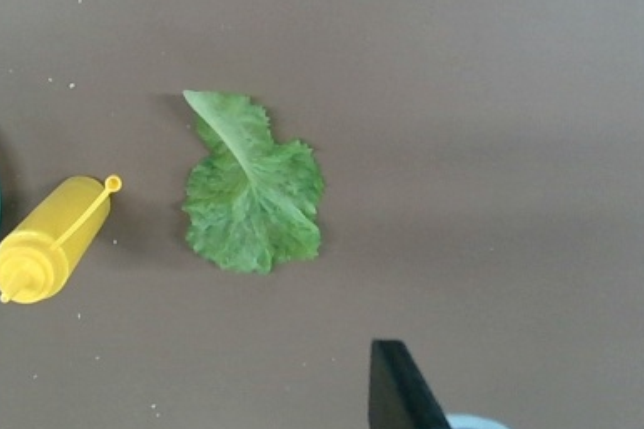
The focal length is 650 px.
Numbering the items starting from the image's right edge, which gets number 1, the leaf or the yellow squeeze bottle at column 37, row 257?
the leaf
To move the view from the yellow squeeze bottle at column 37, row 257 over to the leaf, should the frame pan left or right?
right
